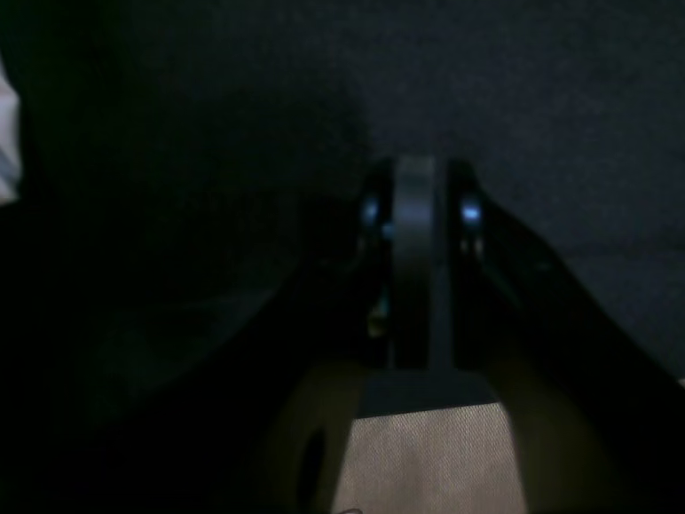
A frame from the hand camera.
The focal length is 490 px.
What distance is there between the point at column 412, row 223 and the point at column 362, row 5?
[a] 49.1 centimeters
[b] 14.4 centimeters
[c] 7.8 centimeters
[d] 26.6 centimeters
c
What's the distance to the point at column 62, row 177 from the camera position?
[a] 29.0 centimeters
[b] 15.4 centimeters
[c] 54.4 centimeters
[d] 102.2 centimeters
b
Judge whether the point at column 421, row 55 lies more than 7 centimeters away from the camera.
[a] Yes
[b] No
a
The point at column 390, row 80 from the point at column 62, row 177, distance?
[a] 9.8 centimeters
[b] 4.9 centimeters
a
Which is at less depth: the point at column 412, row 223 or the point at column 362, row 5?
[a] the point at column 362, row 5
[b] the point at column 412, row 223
b
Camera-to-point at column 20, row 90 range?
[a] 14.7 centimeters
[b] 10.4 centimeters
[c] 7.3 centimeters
a
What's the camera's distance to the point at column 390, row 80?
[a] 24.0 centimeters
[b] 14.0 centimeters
b
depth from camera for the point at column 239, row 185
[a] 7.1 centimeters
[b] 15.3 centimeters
b
